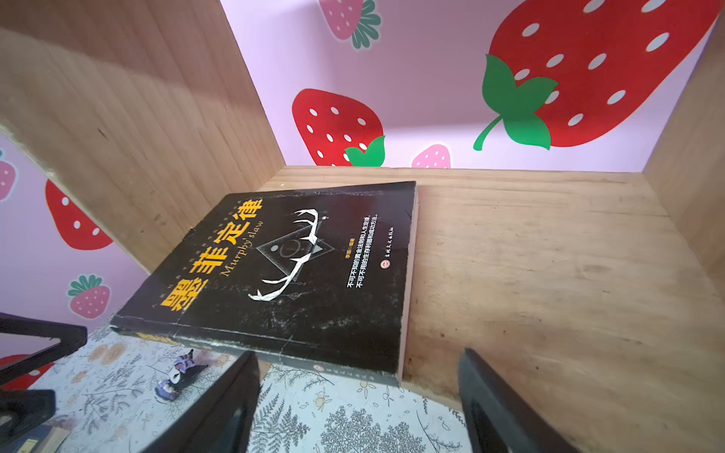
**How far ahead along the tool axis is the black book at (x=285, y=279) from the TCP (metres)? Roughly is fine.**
Roughly 0.08 metres.

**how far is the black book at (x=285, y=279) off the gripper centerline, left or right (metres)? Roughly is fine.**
It comes to 0.05 metres to the left.

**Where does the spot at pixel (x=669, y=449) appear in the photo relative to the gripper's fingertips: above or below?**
In the photo, the spot at pixel (x=669, y=449) is below the gripper's fingertips.

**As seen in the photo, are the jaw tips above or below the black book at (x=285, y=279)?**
In the photo, the jaw tips are below the black book at (x=285, y=279).

